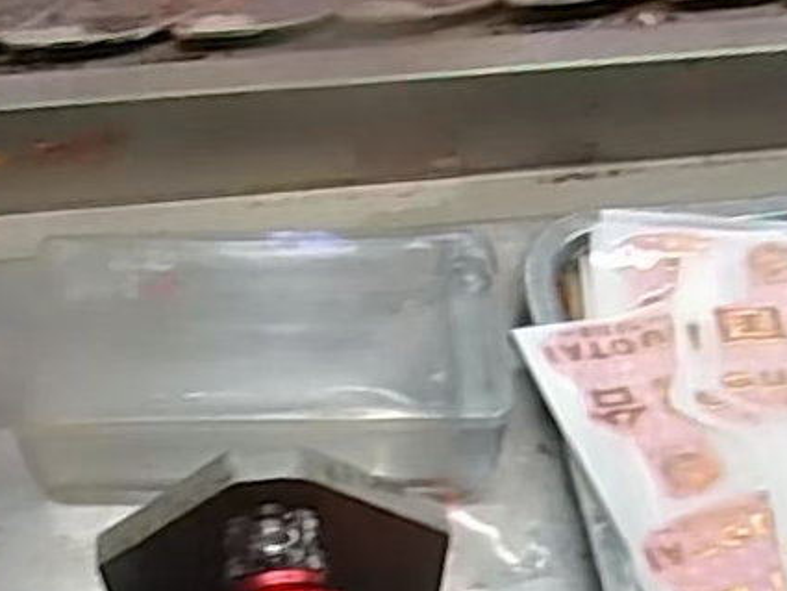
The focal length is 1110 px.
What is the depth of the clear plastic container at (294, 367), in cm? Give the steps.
Opposite edges: (27, 373), (513, 363)
Physical size ≈ 18.0 cm
Size in pixels = sqrt((513 - 27)^2 + (373 - 363)^2) = 486 px
Distance = focal length * physical size / size in pixels = 1110 * 18.0 / 486 = 41.1 cm
